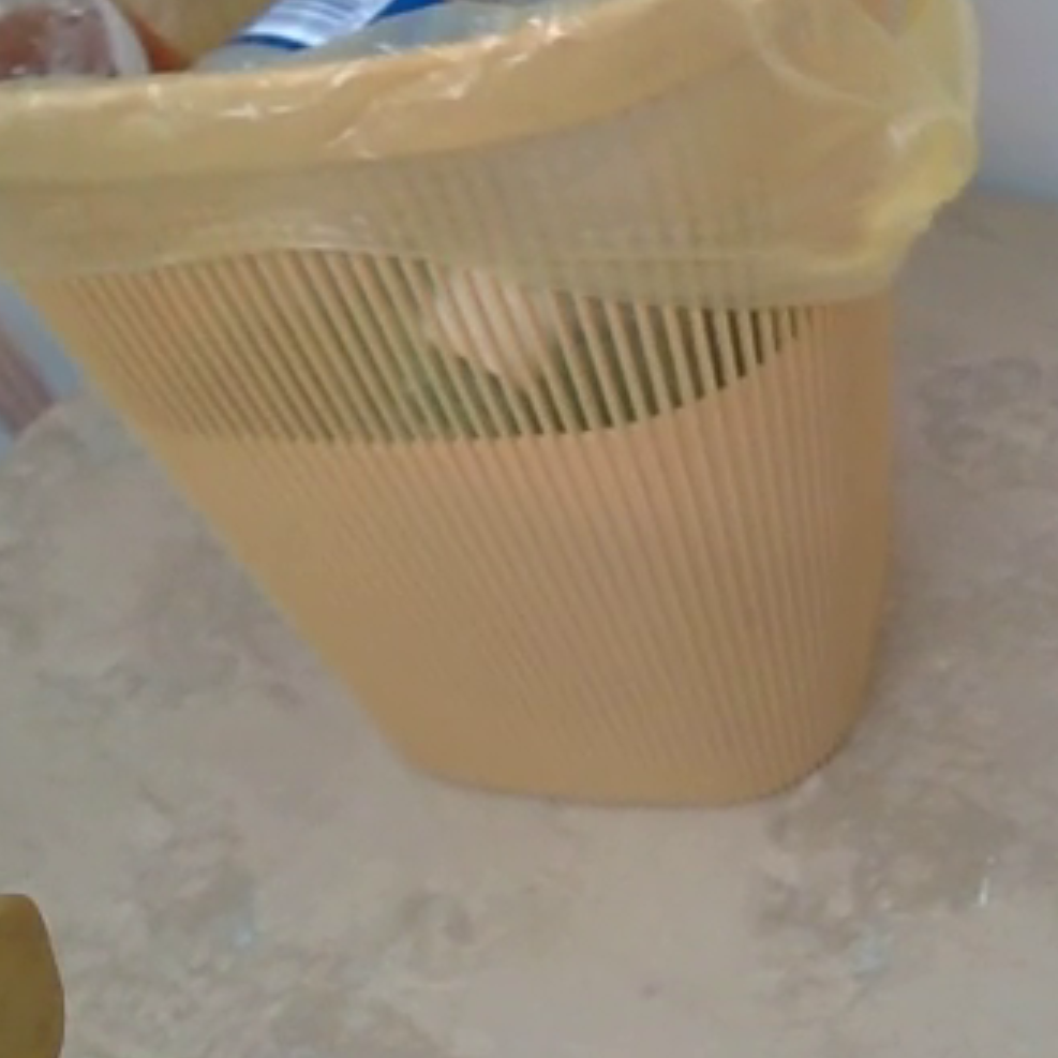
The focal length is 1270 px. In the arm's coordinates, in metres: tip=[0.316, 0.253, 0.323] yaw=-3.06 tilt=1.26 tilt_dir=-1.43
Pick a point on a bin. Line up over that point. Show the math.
Bin: at (593, 574)
Spot straight below the gripper: below the picture
Error right in the picture ≈ -0.058 m
Error up in the picture ≈ 0.192 m
Picture right, in the arm's axes = (cos(yaw), sin(yaw)) = (cos(-3.06), sin(-3.06)) = (-0.997, -0.082)
Picture up, in the arm's axes = (-sin(yaw), cos(yaw)) = (0.082, -0.997)
Move = error right * picture right + error up * picture up = -0.058 * (-0.997, -0.082) + 0.192 * (0.082, -0.997) = (0.074, -0.187) m
Goal = tip + move = (0.316, 0.253) + (0.074, -0.187) = (0.390, 0.066) m
Length of the move = sqrt(0.074^2 + (-0.187)^2) = 0.201 m
Lined up before moving (within 0.02 m)? 0.201 >= 0.02, so no
